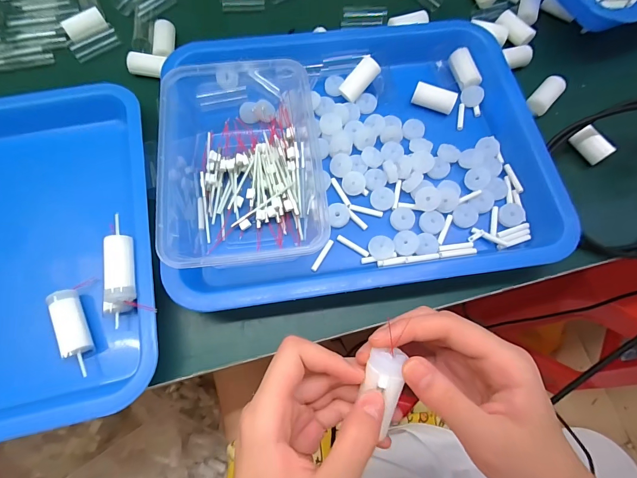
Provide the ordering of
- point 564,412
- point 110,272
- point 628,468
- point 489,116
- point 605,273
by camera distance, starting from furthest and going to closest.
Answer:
point 564,412 → point 628,468 → point 605,273 → point 489,116 → point 110,272

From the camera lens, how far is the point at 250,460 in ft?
0.535

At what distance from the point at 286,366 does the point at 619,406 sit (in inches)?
48.94

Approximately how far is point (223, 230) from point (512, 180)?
264 millimetres

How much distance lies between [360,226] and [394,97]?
0.146 metres

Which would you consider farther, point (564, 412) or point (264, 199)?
point (564, 412)

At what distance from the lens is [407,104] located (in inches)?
13.82

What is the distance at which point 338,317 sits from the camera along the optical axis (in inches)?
10.92

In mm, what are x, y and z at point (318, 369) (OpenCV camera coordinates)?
(0, 69, 180)

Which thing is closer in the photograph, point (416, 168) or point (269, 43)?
point (416, 168)

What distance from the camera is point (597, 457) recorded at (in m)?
0.878

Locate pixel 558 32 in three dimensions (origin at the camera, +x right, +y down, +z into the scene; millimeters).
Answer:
(282, -242, 416)

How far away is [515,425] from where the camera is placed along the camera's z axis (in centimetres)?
17.3

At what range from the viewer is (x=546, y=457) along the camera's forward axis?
0.174 meters

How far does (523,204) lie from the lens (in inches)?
12.33

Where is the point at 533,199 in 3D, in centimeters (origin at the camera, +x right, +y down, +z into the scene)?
(18.8, -3.4, 30.6)

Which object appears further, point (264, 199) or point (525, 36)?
point (525, 36)

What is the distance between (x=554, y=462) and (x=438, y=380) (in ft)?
0.238

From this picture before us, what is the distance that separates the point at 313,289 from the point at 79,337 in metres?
0.178

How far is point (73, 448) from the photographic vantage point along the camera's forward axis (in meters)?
0.775

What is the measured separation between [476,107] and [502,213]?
0.118 m

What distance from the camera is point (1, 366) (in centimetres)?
31.0

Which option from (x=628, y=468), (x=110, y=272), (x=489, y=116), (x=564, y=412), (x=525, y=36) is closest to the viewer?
(x=110, y=272)
